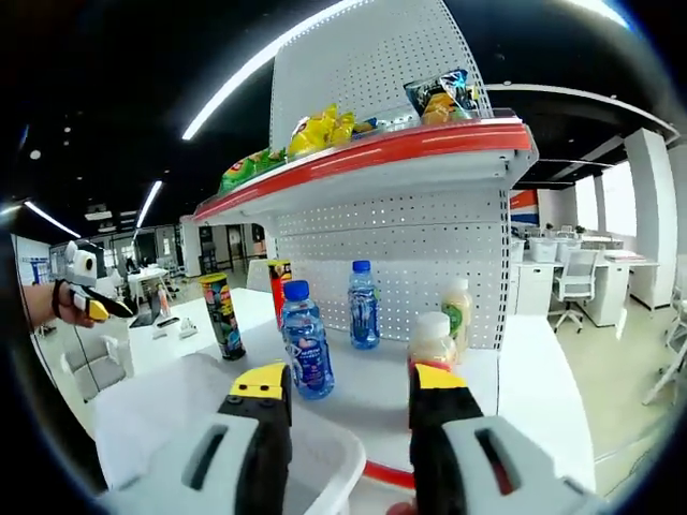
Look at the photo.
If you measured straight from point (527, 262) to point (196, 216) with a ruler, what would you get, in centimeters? About 253.6 cm
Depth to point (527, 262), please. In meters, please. About 1.793 m
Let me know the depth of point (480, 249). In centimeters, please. About 42.4 cm
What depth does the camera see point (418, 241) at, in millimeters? About 498 mm
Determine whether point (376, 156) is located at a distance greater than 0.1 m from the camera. Yes
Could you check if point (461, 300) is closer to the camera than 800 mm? Yes
